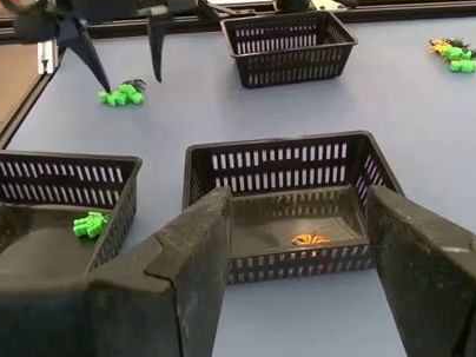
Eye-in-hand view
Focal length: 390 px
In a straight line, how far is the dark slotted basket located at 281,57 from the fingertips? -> I estimate 14.3 in.
